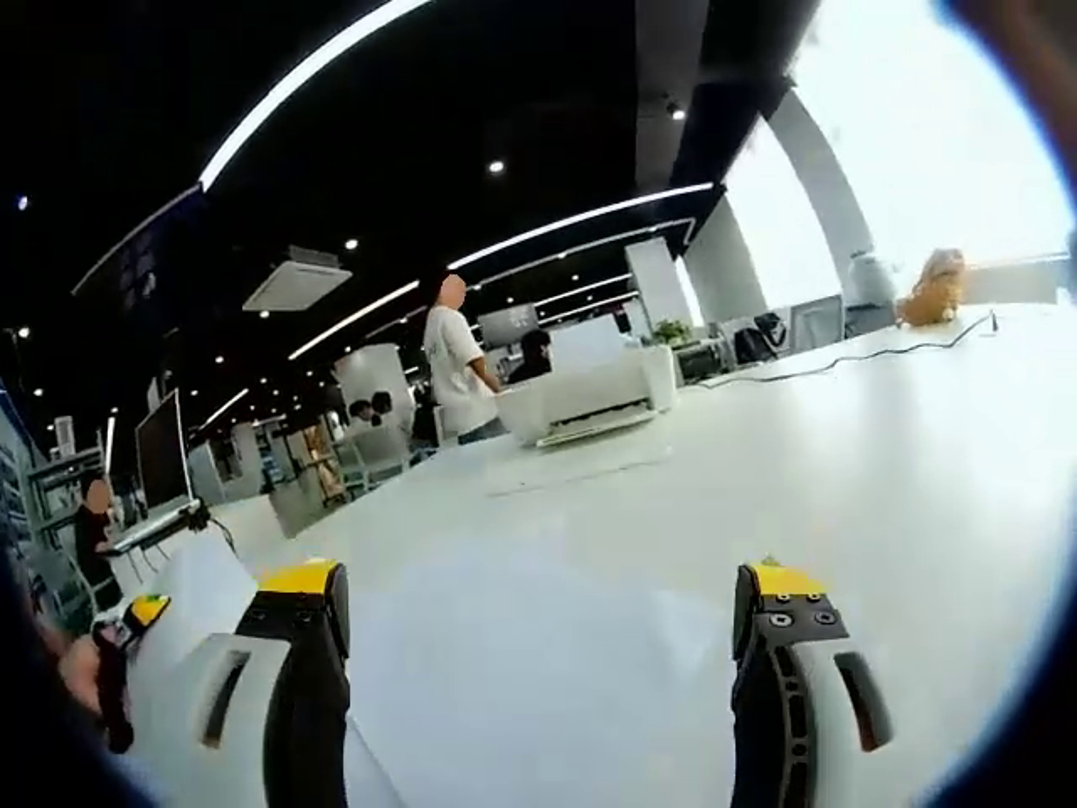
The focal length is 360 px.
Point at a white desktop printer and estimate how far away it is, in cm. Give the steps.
Location: (556, 408)
Opposite edges: (504, 423), (673, 373)
Size in the image = sqrt((673 - 504)**2 + (423 - 373)**2) = 176 px
True size ~ 40.5 cm
Distance = focal length * true size / size in the image = 360 * 40.5 / 176 = 82.8 cm
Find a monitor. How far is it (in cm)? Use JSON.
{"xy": [502, 327], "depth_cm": 333.2}
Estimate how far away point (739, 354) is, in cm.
229.7
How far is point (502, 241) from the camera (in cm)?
388.2
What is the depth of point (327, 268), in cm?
270.4
